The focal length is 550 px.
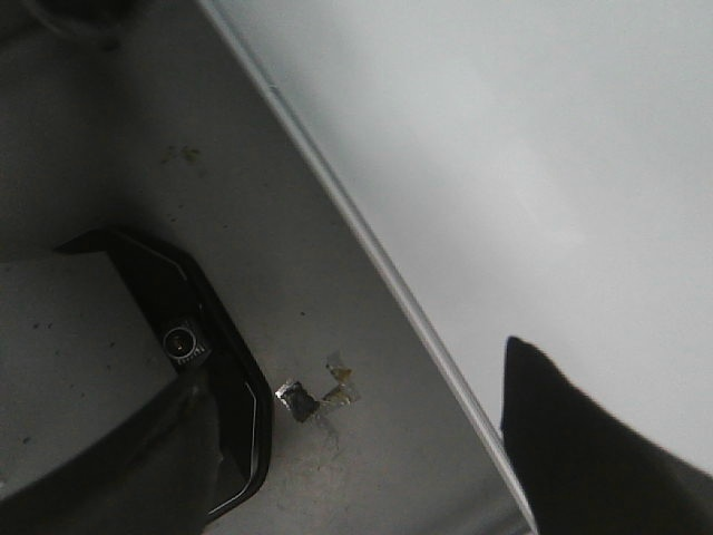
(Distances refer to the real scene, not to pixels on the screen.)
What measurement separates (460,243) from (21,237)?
971 millimetres

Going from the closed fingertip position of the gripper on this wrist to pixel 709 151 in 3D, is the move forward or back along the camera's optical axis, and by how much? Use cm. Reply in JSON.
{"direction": "forward", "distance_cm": 11.9}

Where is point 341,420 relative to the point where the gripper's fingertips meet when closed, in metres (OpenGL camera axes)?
(-0.025, -0.279, -0.916)

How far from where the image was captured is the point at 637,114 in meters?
0.250

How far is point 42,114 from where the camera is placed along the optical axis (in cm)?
107.6

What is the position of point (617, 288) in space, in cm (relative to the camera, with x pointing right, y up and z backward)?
(13.7, -1.7, -28.7)

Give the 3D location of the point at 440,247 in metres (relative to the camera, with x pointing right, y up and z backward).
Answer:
(0.059, 0.005, -0.368)

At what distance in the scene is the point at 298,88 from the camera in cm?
41.0

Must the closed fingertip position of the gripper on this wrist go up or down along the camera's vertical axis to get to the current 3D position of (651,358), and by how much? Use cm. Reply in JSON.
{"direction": "down", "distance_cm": 2.2}

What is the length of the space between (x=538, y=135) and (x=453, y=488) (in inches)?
35.20

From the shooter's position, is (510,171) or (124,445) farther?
(510,171)

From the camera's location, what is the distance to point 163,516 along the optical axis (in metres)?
0.086

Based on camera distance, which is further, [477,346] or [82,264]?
[82,264]

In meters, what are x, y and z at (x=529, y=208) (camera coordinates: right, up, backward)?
(0.099, 0.026, -0.308)

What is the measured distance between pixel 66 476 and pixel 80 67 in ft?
3.966

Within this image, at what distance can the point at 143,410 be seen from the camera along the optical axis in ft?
0.304

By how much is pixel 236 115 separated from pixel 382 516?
820mm

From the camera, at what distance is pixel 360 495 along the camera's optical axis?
101.4cm

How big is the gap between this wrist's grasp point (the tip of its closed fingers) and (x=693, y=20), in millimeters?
211

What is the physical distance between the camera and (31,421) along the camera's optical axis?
1.815ft

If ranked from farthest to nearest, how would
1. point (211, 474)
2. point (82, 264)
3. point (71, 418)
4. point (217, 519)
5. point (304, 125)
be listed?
point (217, 519) → point (82, 264) → point (71, 418) → point (304, 125) → point (211, 474)

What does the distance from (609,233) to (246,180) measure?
0.895 m

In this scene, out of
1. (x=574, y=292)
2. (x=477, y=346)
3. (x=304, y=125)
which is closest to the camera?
(x=574, y=292)

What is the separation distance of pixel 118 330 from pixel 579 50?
2.292ft

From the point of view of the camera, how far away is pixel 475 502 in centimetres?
102.6

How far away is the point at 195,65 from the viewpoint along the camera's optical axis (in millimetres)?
1120
